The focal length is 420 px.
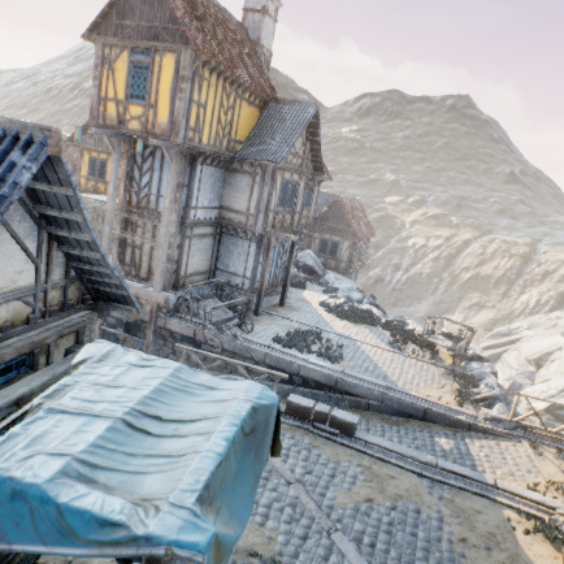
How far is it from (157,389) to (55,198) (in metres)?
3.05

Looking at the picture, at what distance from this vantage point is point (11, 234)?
19.2 ft

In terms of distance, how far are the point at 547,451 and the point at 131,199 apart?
1779cm

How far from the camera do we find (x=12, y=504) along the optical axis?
4201 millimetres

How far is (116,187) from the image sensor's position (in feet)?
56.4

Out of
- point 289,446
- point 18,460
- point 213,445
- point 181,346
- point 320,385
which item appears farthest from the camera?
point 320,385

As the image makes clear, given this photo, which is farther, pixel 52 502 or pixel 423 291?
pixel 423 291

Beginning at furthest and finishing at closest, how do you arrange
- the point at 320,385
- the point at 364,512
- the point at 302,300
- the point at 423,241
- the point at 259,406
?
the point at 423,241
the point at 302,300
the point at 320,385
the point at 364,512
the point at 259,406

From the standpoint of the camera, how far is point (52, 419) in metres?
5.13

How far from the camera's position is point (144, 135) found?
1498 cm

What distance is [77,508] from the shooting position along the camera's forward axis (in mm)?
4047

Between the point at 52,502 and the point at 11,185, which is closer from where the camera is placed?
the point at 52,502

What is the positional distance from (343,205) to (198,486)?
29991mm

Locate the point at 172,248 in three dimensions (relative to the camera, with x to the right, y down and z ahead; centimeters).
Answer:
(-443, -136, 1716)

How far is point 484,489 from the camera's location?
1019cm

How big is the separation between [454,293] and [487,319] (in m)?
6.49

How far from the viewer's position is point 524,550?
28.1 feet

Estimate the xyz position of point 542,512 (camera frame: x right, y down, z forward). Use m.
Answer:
(6.25, 5.51, 9.73)

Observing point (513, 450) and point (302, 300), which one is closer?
point (513, 450)

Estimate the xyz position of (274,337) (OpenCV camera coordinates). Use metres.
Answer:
(-0.25, 2.27, 17.25)

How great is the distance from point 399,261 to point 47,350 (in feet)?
196

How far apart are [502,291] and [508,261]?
761cm

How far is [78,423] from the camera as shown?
16.9ft
